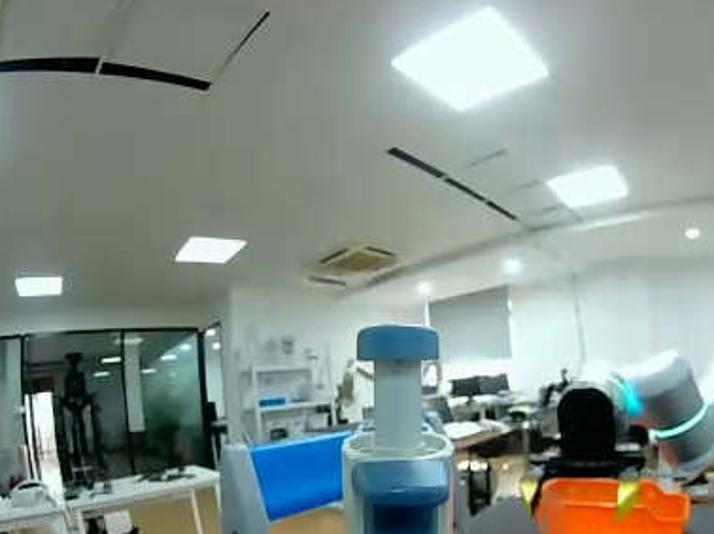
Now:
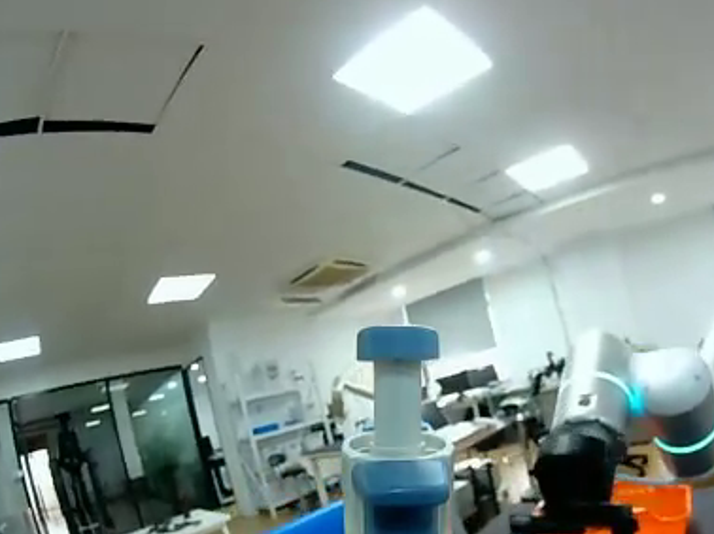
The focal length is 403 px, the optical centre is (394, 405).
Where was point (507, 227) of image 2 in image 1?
[539, 239]
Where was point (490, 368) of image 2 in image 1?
[502, 377]
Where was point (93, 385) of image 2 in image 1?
[108, 335]
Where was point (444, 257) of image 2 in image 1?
[474, 260]
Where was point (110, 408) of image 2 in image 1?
[121, 361]
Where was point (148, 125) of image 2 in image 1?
[204, 82]
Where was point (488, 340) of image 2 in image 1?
[504, 349]
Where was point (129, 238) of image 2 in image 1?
[167, 192]
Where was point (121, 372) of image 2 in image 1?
[138, 325]
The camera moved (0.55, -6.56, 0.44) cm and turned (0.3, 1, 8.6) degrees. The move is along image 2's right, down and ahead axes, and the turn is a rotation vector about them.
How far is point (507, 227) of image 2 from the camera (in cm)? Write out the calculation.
Match in image 1: (539, 239)
Lens distortion: too large to triangulate
Depth by eye ≈ 385.1 cm
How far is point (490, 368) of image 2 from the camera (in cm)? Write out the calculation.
Match in image 1: (502, 377)
Lens distortion: small
With the camera's turn undone = (502, 377) rotated by (-0.3, -1, -8.6) degrees = (489, 364)
Disparity in y = 364 - 368 = -4 px, too small to triangulate
Depth by eye ≈ 581.6 cm
